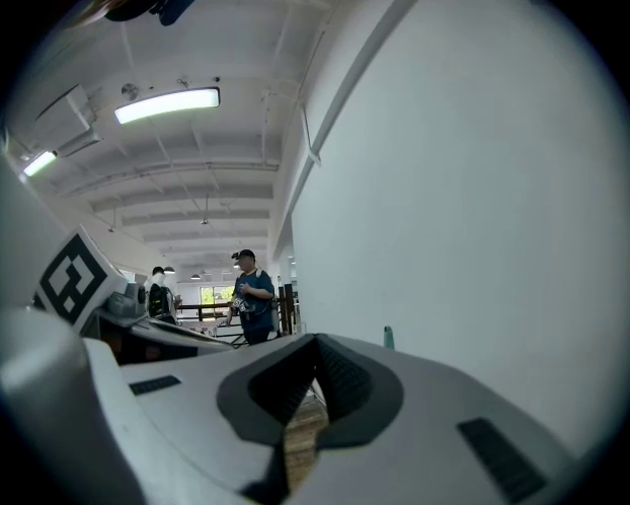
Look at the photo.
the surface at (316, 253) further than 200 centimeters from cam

nope

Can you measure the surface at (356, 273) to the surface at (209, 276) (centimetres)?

My estimate is 566.7 centimeters.

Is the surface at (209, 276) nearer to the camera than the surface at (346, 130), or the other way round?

The surface at (346, 130).

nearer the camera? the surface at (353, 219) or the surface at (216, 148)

The nearer one is the surface at (353, 219).

